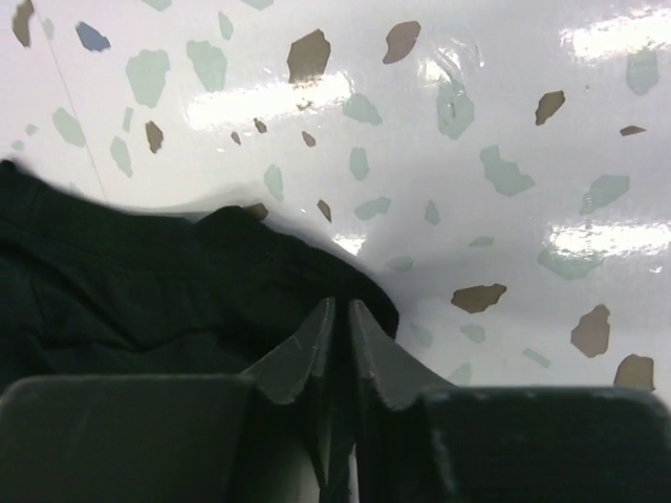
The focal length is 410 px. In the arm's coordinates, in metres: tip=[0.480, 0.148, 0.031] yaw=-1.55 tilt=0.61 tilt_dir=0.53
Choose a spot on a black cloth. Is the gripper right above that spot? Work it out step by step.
Black cloth: at (110, 292)
Where the gripper would land: (345, 300)
Error right in the picture ≈ -0.122 m
Error up in the picture ≈ -0.016 m
Picture right, in the arm's axes = (cos(yaw), sin(yaw)) = (cos(-1.55), sin(-1.55)) = (0.021, -1.000)
Picture up, in the arm's axes = (-sin(yaw), cos(yaw)) = (1.000, 0.021)
Move = error right · picture right + error up · picture up = -0.122 · (0.021, -1.000) + (-0.016) · (1.000, 0.021) = (-0.019, 0.122) m
Target = tip + move = (0.480, 0.148) + (-0.019, 0.122) = (0.461, 0.270) m
Distance to move = √((-0.019)² + 0.122²) = 0.123 m
Lined up (within 0.02 m)? 0.123 ≥ 0.02, so no
